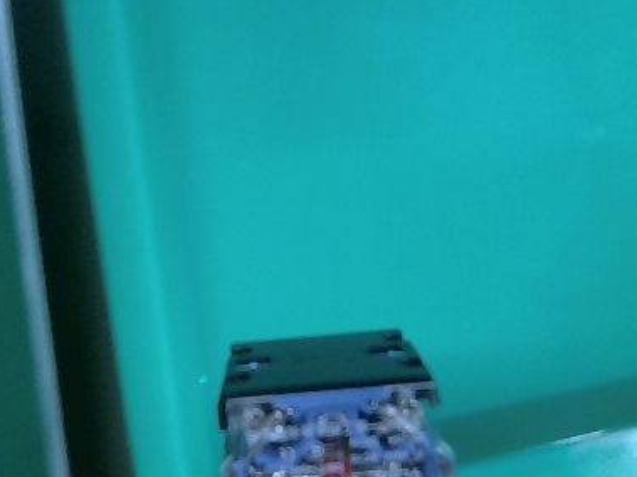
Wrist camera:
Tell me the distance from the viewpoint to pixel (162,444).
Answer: 21.5cm
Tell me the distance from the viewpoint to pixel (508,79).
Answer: 25.7cm
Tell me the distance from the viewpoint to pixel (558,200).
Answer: 26.8cm
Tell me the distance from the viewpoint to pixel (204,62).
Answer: 23.0cm
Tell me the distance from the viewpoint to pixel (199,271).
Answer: 23.3cm
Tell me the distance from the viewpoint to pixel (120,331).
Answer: 20.7cm
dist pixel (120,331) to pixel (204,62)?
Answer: 8.3cm
